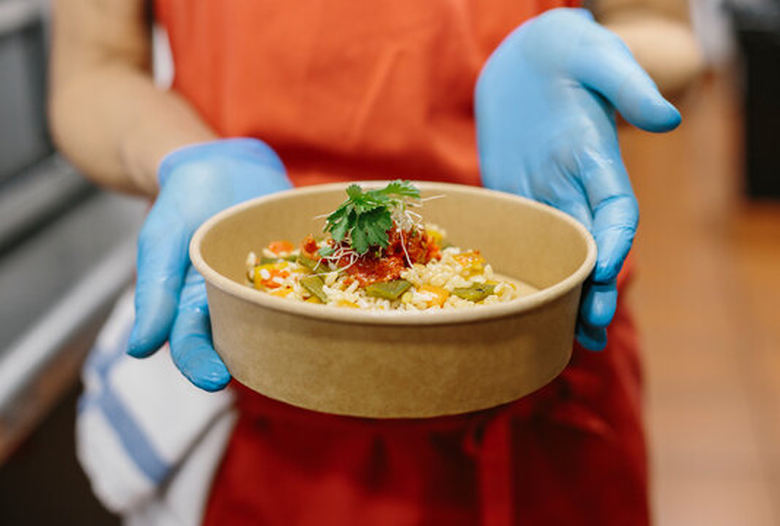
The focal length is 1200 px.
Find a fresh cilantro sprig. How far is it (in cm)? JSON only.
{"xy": [368, 215], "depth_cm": 58.1}
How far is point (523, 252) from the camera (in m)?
0.624
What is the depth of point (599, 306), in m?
0.558
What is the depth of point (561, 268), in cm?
59.3
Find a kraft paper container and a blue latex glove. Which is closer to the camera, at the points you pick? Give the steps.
Kraft paper container: at (398, 341), depth: about 49.2 cm
Blue latex glove: at (568, 138), depth: about 62.3 cm
Compare the depths: 49.2 < 62.3
Closer to the camera: kraft paper container
